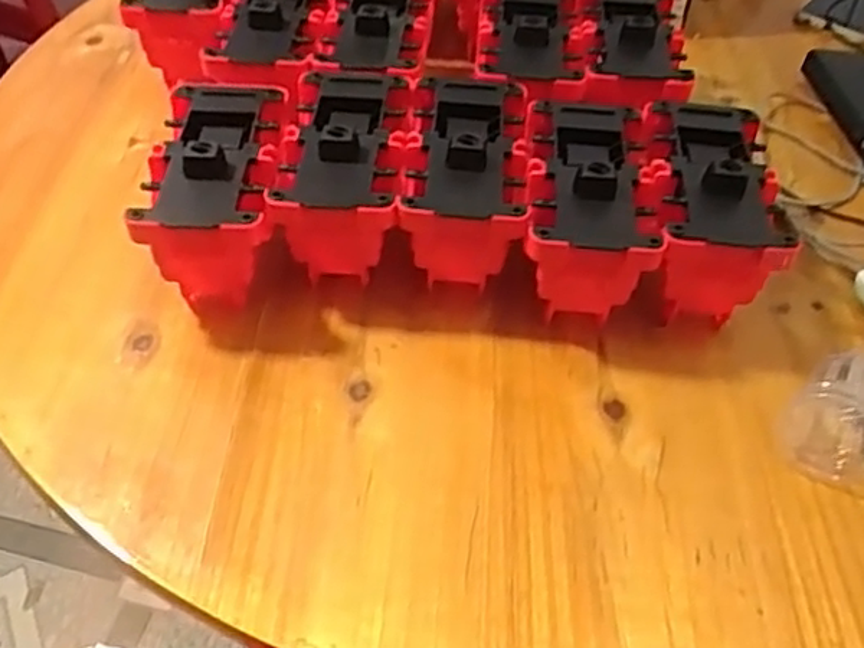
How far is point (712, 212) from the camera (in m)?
0.543
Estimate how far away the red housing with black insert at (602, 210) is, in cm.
57.8
